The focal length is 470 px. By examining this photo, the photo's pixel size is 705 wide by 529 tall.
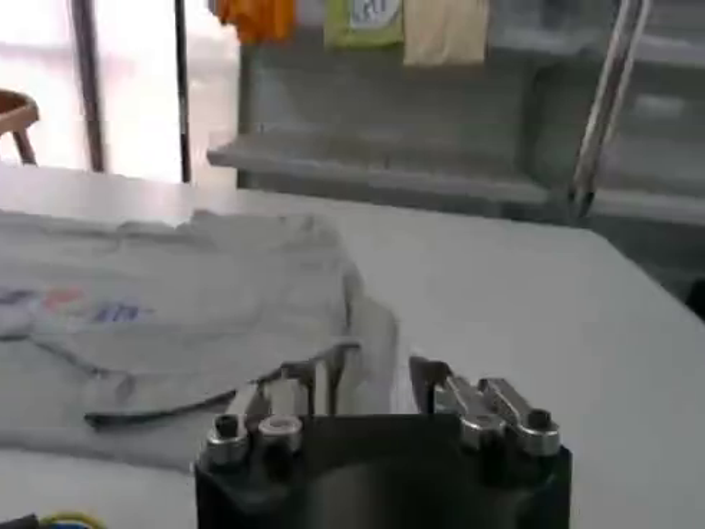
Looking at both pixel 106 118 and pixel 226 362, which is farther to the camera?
pixel 106 118

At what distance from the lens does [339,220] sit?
0.631m

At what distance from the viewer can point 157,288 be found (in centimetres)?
40.3

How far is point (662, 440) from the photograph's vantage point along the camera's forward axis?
294 millimetres

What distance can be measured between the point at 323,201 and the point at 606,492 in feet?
1.733

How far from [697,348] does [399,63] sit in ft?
4.230

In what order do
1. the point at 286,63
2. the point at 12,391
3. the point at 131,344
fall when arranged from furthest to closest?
the point at 286,63 → the point at 131,344 → the point at 12,391

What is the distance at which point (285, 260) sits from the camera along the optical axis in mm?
474

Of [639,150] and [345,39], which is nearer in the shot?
[345,39]

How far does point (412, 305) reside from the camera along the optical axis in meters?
0.433

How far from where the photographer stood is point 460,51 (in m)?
1.108

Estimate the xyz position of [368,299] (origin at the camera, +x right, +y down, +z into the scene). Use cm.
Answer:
(1.4, 3.1, 41.4)

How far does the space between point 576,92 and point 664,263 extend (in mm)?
772

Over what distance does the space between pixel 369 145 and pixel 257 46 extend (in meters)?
0.473

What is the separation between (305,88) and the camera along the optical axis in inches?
59.99

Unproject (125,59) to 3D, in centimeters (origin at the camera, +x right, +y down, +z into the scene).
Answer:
(-86.8, -78.0, 178.5)

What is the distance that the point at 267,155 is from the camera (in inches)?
49.99

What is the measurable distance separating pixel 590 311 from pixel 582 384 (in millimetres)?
133

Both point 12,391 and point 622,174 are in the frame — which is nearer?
point 12,391

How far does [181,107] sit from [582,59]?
0.964 meters

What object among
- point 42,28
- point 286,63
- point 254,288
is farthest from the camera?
point 42,28

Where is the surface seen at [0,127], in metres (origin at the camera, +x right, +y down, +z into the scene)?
(-1.086, -0.422, 1.435)

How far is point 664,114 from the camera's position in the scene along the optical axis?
1.477m
